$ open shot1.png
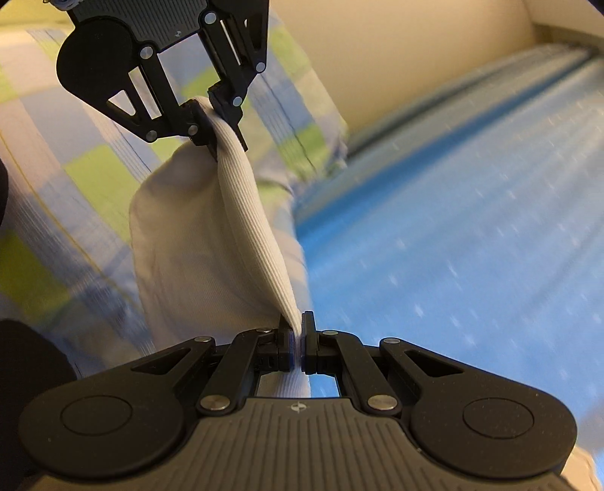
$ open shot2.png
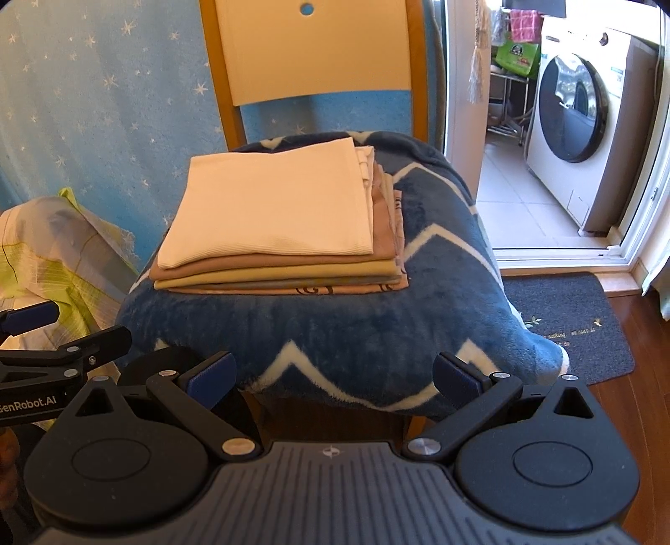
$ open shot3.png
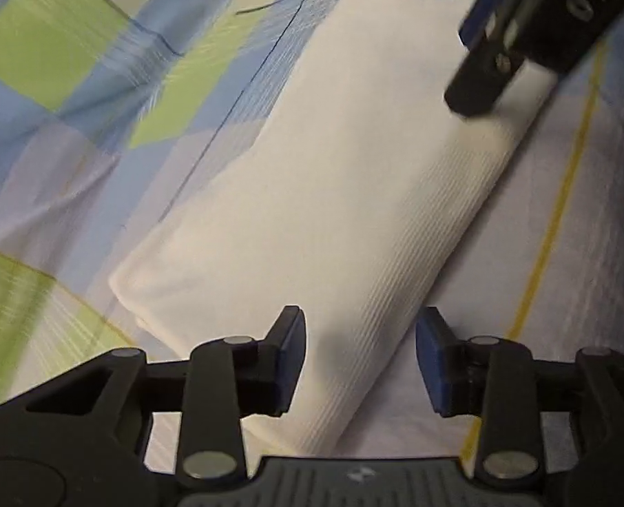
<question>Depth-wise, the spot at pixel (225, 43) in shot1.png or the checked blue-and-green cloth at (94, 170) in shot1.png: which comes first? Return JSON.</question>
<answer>{"estimate": "spot at pixel (225, 43) in shot1.png"}</answer>
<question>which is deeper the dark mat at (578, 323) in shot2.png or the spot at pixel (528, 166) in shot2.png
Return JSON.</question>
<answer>{"estimate": "spot at pixel (528, 166) in shot2.png"}</answer>
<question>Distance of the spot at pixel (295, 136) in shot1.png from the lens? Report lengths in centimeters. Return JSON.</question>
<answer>{"estimate_cm": 80.7}</answer>
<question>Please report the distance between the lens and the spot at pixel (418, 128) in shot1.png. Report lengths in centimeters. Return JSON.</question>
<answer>{"estimate_cm": 82.7}</answer>
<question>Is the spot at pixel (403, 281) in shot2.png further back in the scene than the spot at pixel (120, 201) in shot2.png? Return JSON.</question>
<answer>{"estimate": false}</answer>
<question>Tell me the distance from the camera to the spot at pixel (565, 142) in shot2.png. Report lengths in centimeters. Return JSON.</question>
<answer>{"estimate_cm": 91.2}</answer>
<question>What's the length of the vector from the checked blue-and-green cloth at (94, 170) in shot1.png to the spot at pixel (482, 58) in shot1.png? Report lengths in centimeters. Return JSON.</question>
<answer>{"estimate_cm": 149.1}</answer>
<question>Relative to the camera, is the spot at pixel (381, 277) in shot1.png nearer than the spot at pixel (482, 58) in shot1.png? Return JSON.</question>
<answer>{"estimate": true}</answer>
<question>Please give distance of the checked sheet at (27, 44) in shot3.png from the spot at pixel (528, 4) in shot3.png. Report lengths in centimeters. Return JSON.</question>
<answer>{"estimate_cm": 58.3}</answer>
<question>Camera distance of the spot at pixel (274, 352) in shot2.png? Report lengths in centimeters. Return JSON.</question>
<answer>{"estimate_cm": 26.4}</answer>
